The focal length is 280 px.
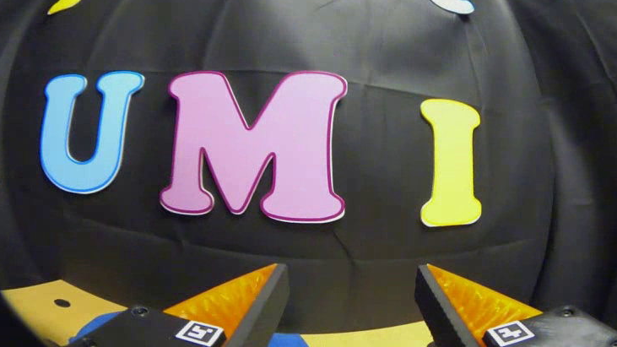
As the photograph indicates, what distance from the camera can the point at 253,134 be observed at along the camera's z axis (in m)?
0.463

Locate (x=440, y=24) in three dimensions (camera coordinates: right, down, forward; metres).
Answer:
(0.341, -0.451, 0.557)

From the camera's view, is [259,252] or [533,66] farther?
[533,66]

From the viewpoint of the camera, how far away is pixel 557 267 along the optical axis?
456 millimetres

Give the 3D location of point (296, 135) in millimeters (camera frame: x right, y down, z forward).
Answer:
(-21, -75, 468)

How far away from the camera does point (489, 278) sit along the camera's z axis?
1.617 feet

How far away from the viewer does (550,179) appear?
534 millimetres

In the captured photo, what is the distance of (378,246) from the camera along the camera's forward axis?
475 mm

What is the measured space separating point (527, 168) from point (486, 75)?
0.999 feet

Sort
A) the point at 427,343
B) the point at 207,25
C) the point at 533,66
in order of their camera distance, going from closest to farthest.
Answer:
the point at 427,343 → the point at 207,25 → the point at 533,66

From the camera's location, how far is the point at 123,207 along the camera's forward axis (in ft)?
1.454

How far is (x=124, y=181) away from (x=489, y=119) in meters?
0.825

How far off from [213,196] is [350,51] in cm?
42.0

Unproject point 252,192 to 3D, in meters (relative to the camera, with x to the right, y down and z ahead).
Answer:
(-0.096, 0.039, 0.459)

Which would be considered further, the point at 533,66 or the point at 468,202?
the point at 533,66

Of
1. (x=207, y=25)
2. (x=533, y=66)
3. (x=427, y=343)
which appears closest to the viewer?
(x=427, y=343)

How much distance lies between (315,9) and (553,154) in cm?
80.1

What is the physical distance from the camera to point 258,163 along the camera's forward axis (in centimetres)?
46.1

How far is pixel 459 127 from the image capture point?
512mm

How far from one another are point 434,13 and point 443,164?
0.487m

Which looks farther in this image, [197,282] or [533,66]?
[533,66]

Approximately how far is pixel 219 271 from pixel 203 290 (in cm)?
6.5

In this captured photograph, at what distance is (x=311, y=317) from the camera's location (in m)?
0.472
